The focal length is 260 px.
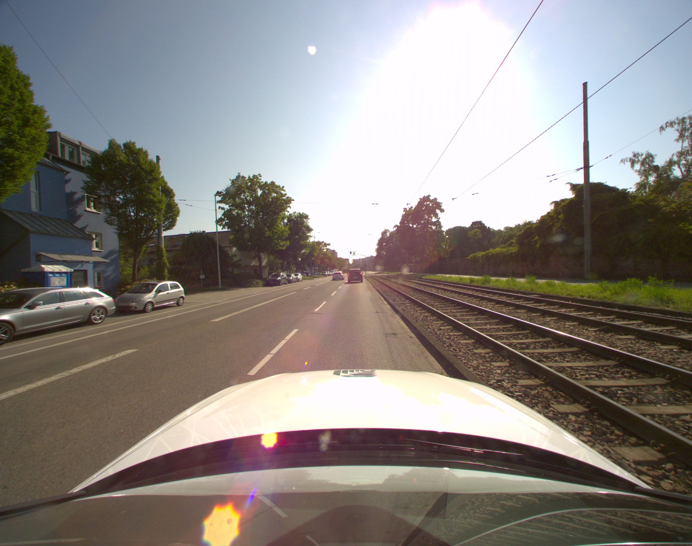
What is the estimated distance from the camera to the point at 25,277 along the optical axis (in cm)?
1277

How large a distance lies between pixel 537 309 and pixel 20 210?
946 inches

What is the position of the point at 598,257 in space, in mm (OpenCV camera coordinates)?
(14918, -820, 15578)

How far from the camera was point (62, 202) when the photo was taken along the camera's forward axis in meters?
15.4

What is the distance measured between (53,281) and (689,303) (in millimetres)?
22969

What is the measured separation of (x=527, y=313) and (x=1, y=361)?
41.5 ft

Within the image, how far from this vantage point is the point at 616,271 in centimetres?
1462

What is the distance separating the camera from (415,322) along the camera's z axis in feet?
21.1

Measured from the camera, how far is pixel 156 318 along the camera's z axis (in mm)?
10187

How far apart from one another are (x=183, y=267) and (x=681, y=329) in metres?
33.9

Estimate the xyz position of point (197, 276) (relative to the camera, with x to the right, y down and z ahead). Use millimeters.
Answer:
(-16841, 589, 28390)

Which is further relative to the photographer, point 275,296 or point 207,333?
point 275,296

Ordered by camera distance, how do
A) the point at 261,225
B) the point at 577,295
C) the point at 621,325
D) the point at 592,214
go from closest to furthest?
the point at 621,325, the point at 577,295, the point at 592,214, the point at 261,225

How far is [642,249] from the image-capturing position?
13.1 m

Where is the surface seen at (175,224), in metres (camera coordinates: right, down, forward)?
(-14.26, -3.76, 20.99)

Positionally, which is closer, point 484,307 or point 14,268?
point 484,307

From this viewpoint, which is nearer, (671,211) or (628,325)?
(628,325)

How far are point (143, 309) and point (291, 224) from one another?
1417 inches

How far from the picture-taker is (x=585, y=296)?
9.07 m

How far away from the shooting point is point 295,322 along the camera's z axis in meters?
7.57

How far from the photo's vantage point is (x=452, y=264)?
3833 cm

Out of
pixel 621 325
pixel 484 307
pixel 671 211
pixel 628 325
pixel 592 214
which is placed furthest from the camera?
pixel 592 214

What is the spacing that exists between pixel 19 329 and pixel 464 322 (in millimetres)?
13061
